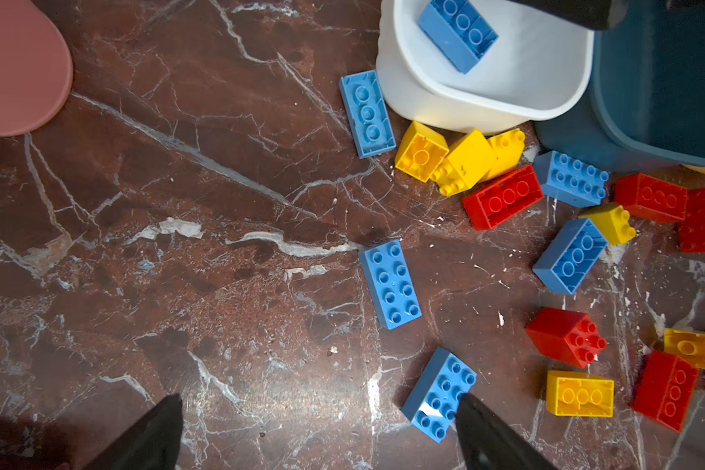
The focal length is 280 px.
**Question:** To make more packing room between the gripper and the long blue brick at (x=570, y=256), which direction should the long blue brick at (x=570, y=256) be pushed, as seen from the camera, right or left?
**Answer:** right

**Question:** For 'the gripper does not have the yellow block at (x=578, y=392) on its ___ side' to be inaccurate in the camera view, which word goes in the blank, right or left?
**Answer:** right

**Question:** With respect to the long blue brick at (x=570, y=256), does a rightward slide of the gripper in the camera image move it away from it or toward it?
**Answer:** toward it

